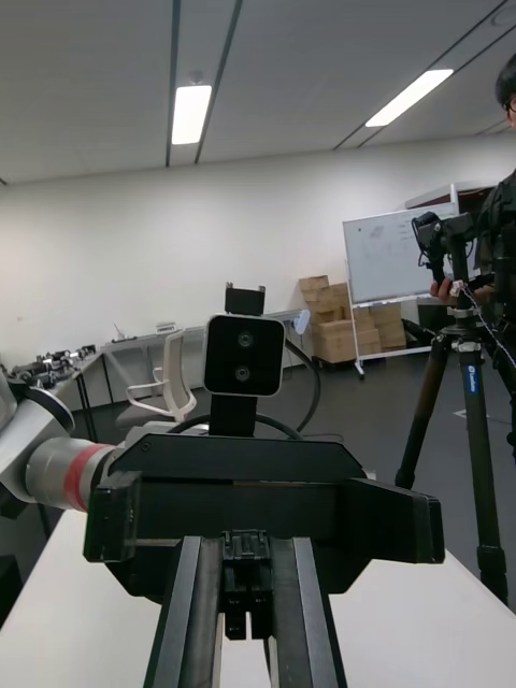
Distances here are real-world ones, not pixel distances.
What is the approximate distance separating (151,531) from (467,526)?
84.28 inches

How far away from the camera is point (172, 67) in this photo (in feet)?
9.185

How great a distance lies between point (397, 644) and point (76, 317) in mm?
4656

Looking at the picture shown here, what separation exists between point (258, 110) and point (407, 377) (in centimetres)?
293.9

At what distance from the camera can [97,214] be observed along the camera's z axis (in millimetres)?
4660

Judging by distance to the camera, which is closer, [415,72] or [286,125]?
[415,72]

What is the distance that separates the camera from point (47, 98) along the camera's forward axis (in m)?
2.918

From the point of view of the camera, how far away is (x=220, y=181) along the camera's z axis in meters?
4.945

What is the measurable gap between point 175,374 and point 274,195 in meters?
3.120

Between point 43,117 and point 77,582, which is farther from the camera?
point 43,117

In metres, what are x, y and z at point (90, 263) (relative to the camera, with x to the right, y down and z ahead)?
(-1.777, -0.897, 4.649)

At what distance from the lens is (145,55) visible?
2609 mm

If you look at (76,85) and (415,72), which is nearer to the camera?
(76,85)

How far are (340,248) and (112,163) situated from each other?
2.791 m

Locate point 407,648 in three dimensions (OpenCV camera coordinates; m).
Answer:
(0.193, 0.376, 0.516)

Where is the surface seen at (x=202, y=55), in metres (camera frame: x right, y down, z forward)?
(-0.325, -1.914, 2.760)

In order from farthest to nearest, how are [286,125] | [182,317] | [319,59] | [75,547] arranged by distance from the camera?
[182,317], [286,125], [319,59], [75,547]

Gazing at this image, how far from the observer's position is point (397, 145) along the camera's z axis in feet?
17.724

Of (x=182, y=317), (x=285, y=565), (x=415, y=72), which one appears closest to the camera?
(x=285, y=565)

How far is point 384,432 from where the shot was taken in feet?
10.090

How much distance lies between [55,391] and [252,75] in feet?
8.816

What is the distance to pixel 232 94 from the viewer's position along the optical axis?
3.373 metres

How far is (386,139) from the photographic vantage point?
518.5cm
